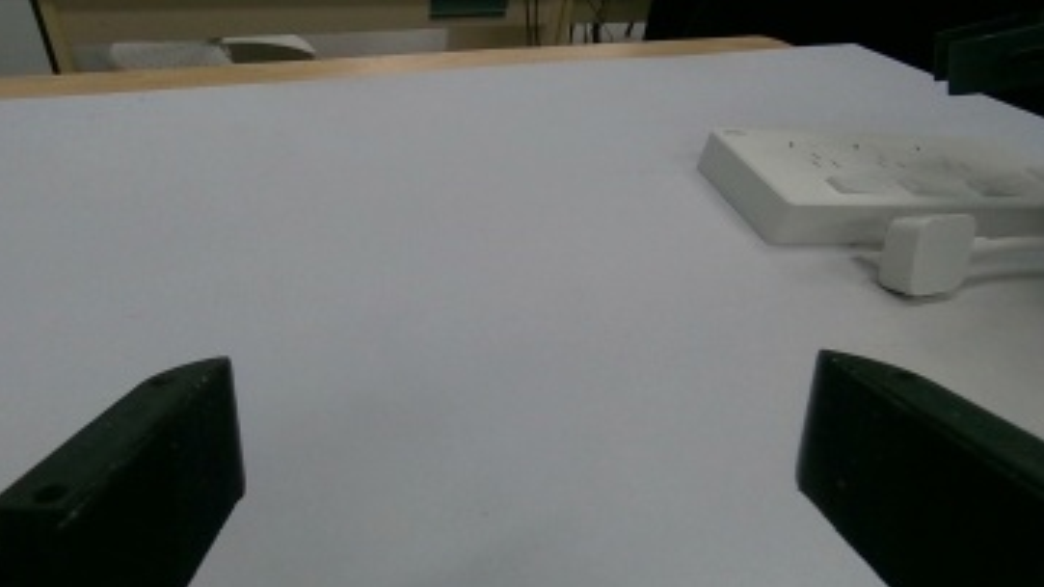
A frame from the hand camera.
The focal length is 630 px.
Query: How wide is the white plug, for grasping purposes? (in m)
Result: 0.039 m.
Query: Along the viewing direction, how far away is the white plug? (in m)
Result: 0.282 m.
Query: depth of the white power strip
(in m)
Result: 0.335 m.
